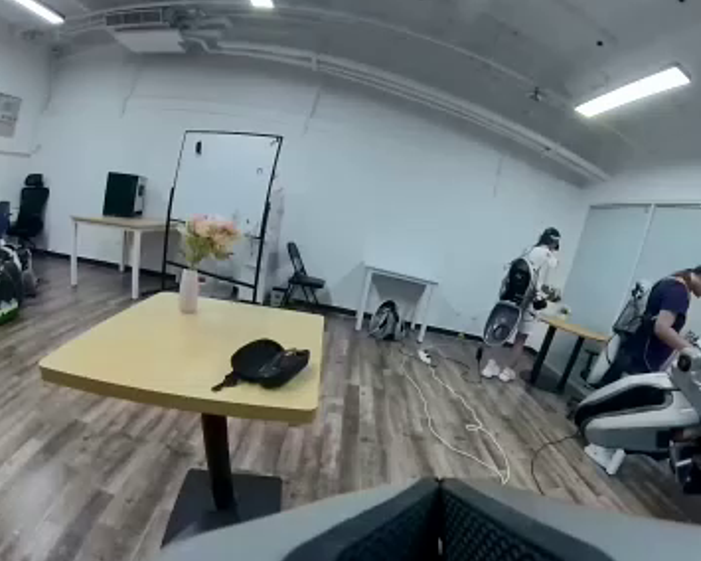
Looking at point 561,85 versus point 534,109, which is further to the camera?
point 534,109

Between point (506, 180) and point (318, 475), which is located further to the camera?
point (506, 180)

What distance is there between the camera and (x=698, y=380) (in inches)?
5.14

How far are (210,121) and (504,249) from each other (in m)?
4.223

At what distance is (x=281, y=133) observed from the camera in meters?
3.745

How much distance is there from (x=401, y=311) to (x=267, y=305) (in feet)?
5.570

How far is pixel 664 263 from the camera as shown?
6.399 ft

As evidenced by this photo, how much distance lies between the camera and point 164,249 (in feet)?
10.674

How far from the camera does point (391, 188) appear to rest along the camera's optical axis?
375.0 cm

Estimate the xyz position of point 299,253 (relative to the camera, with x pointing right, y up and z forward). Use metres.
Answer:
(-0.626, 0.328, 3.783)

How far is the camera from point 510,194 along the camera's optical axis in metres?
3.653

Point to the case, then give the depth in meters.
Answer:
[269, 366], 0.624 meters

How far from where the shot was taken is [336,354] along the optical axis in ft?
8.677

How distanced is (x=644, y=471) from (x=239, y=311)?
2850 millimetres

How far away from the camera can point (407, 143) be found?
145.16 inches

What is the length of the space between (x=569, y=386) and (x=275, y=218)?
4.092m

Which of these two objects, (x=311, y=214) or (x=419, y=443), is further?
(x=311, y=214)

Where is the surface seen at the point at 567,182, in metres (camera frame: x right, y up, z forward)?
(3.028, 1.580, 3.569)
